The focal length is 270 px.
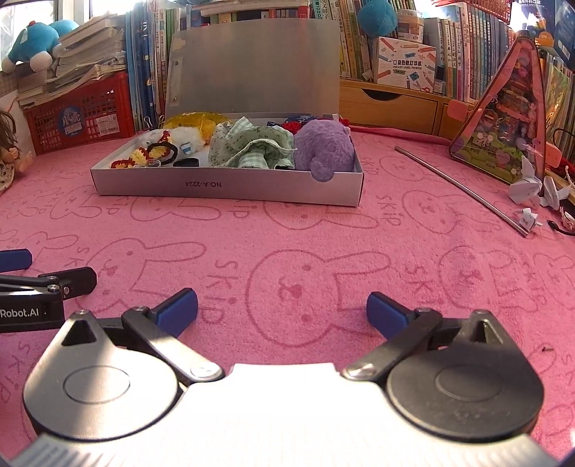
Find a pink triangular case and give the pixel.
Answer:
(510, 119)

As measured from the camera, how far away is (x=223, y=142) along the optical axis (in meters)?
0.287

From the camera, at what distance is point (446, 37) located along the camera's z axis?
0.344 meters

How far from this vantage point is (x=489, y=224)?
0.745 ft

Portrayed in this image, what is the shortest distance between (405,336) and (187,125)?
38.8 cm

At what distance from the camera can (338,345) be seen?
13.6 centimetres

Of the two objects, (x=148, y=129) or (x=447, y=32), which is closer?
(x=447, y=32)

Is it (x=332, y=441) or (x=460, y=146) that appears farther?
(x=460, y=146)

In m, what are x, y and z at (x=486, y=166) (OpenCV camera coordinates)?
(0.325, -0.101, 0.332)

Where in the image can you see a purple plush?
(325,147)

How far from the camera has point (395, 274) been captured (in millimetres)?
178

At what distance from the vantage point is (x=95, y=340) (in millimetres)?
61

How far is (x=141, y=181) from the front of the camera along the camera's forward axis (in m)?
0.249

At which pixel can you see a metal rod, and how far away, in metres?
(464, 189), 0.282 metres

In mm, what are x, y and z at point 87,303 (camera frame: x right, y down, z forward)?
(-141, 53, 147)

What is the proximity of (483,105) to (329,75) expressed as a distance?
0.259 metres

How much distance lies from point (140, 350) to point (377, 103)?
50.2 centimetres

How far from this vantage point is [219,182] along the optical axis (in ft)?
0.788

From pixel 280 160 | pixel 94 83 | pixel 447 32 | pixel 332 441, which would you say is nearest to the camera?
pixel 332 441

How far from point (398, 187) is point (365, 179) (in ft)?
0.131

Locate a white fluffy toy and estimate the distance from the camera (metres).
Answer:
(187, 138), 0.324 metres
